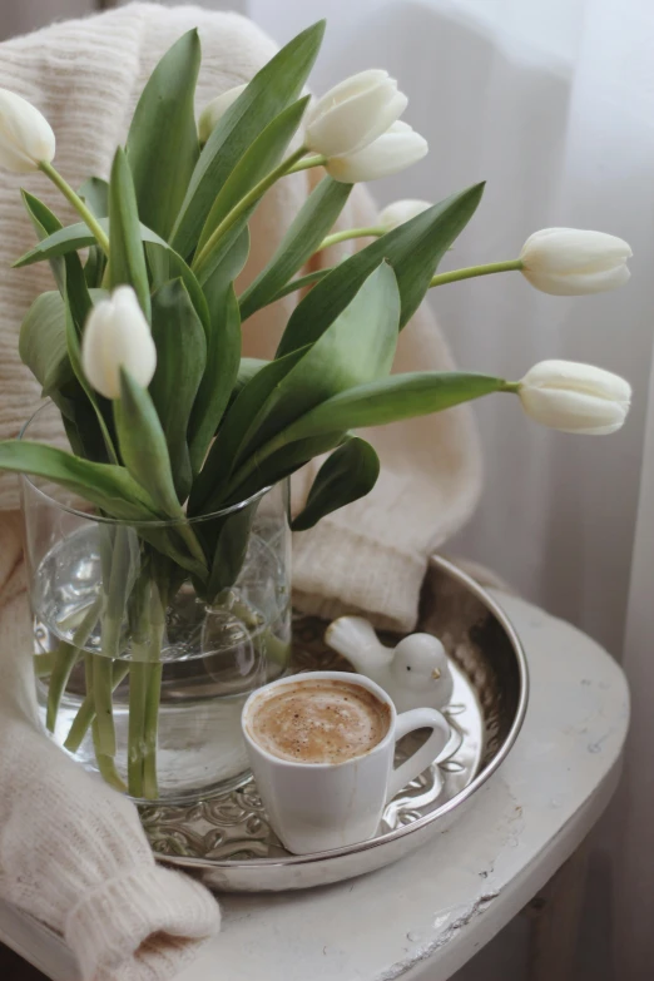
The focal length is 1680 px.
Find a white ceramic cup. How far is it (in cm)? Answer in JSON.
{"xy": [345, 784], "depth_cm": 80.2}
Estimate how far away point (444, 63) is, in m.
1.15
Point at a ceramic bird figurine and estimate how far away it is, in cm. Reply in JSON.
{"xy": [397, 664], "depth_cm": 93.6}
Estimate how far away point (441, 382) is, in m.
0.72
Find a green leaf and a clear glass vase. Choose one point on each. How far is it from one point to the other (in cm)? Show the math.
Green leaf: pixel (219, 351), depth ≈ 77.9 cm
Clear glass vase: pixel (153, 634), depth ≈ 80.8 cm
Offset across the image ≈ 13.8 cm
Depth offset = 80.8 - 77.9 = 2.9 cm
Distance = sqrt(offset across the image^2 + depth offset^2) = sqrt(13.8^2 + 2.9^2) = 14.1 cm
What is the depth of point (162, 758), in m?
0.85
